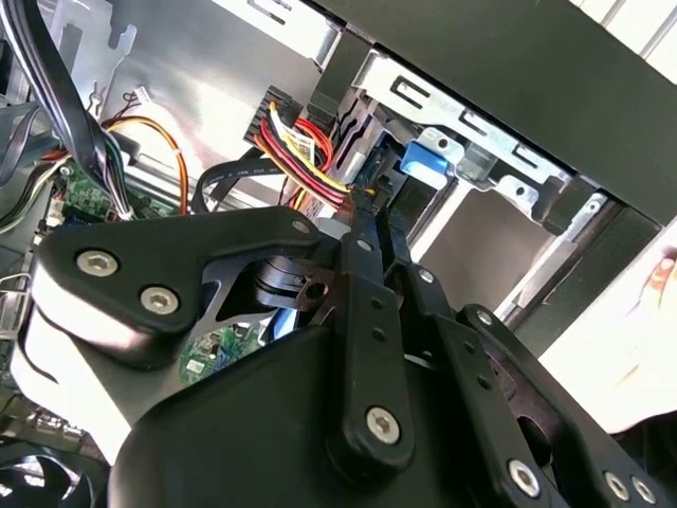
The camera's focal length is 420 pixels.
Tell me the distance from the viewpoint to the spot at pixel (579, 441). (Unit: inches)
Approximately 3.3 in
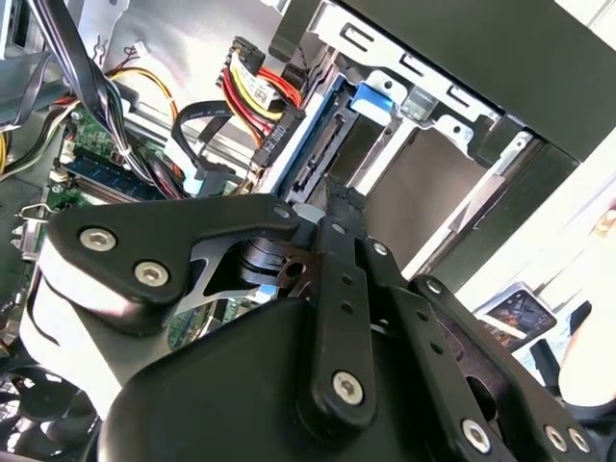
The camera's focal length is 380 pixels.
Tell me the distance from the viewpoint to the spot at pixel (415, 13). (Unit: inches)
Approximately 5.0 in
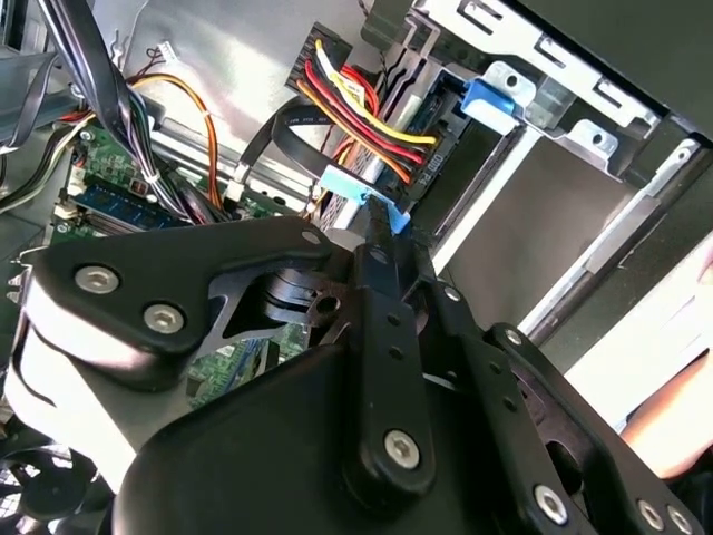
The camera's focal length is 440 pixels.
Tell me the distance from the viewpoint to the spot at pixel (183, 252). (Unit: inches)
Approximately 3.4 in
